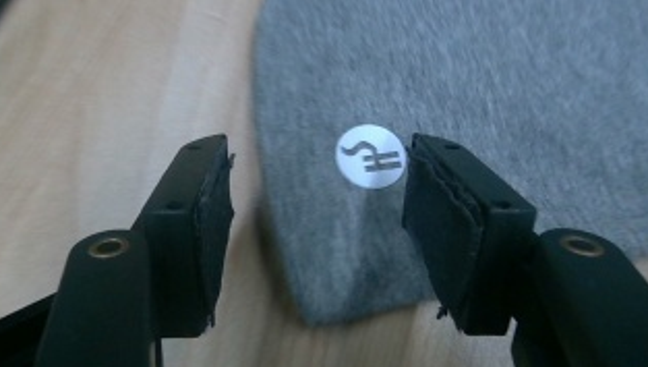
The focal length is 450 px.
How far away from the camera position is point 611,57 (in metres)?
0.142

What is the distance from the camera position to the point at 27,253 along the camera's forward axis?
0.110 meters

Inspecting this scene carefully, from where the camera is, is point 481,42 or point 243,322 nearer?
point 243,322

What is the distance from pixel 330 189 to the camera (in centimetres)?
12.2

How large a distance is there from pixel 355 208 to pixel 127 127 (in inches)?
2.69

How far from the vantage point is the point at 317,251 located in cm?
11.4

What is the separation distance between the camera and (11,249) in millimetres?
110

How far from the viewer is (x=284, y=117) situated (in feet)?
0.415

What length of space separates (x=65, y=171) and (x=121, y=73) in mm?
33

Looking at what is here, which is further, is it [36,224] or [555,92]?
[555,92]

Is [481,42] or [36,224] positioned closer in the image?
[36,224]

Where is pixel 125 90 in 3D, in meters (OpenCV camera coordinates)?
(-0.059, -0.027, 0.127)

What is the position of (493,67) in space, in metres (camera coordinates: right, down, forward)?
(0.050, -0.035, 0.138)

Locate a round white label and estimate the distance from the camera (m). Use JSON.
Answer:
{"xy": [371, 154], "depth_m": 0.114}

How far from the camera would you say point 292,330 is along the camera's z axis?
10.7 cm

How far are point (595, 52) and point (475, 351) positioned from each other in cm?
9.8

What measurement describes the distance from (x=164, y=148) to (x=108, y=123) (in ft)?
0.062

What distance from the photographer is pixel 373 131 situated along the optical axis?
4.74 inches
